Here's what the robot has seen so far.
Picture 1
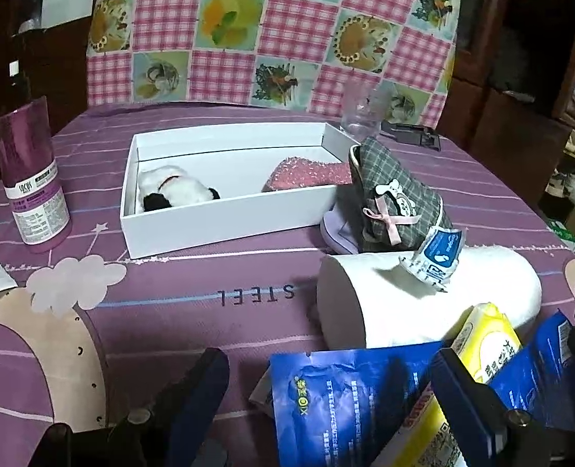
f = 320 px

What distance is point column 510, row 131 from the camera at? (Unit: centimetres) Around 64.6 cm.
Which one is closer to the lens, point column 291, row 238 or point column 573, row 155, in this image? Point column 291, row 238.
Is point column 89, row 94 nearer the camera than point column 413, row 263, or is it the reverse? Point column 413, row 263.
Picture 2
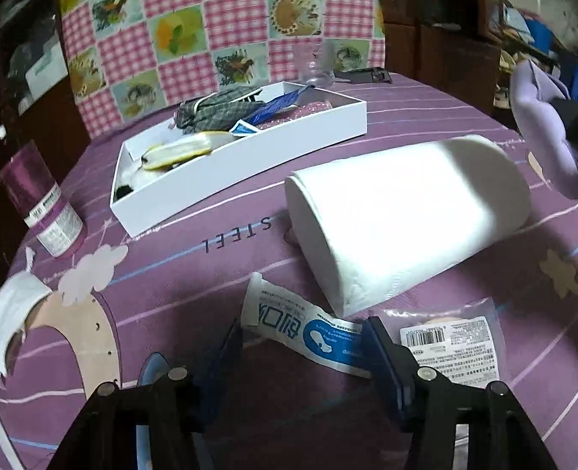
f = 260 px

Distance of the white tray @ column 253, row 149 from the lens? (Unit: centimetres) Around 21.9 cm.
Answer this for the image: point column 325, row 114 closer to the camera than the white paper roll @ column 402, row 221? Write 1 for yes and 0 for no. 0
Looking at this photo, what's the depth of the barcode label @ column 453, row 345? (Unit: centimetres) Around 9.9 cm.
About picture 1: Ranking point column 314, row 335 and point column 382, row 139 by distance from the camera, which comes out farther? Point column 382, row 139.
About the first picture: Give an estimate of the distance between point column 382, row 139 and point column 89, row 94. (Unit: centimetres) Around 61.2 cm.
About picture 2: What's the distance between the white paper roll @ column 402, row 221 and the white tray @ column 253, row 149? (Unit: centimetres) Around 15.7 cm.
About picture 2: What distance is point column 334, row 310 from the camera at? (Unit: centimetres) Around 12.9 cm.
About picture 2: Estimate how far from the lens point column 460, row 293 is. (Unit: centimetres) Around 12.4 cm.
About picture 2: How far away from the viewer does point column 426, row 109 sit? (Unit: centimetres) Around 33.9 cm.
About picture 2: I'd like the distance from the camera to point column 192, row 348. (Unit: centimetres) Around 12.8 cm.
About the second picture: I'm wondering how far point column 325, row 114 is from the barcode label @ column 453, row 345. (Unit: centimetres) Around 21.9 cm.
